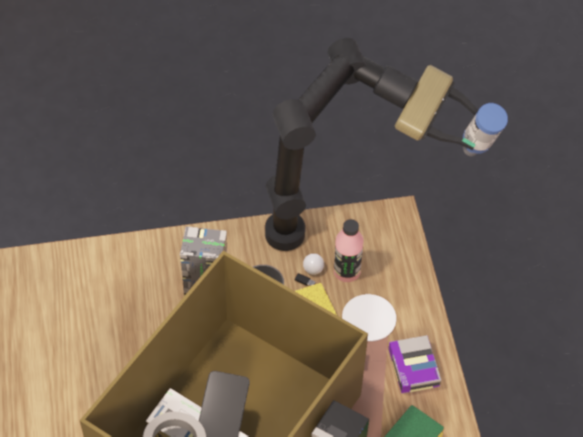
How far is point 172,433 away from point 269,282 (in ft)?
1.013

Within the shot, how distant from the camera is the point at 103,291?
101.20 inches

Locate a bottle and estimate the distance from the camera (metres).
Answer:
(485,127), 2.492 metres

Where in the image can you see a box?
(414, 364)

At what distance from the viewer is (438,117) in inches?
152.36

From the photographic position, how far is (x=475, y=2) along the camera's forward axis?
414.2 centimetres

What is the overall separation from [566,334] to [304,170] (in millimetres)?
848

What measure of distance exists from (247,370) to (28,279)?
46.8 centimetres

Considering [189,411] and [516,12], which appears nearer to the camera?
[189,411]

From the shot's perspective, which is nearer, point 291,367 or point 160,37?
point 291,367

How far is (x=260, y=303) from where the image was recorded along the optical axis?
240.9 cm

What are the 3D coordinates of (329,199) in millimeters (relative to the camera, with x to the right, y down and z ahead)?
(104, -51, 3693)

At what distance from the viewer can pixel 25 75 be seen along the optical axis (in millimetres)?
3940

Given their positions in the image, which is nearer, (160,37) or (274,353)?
(274,353)

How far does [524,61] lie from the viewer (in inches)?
157.57

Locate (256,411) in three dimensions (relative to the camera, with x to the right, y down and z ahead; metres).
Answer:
(-0.063, 0.348, 2.423)

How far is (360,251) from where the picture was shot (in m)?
2.524

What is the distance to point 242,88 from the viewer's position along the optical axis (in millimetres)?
3922

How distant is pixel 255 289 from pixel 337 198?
1.339 m
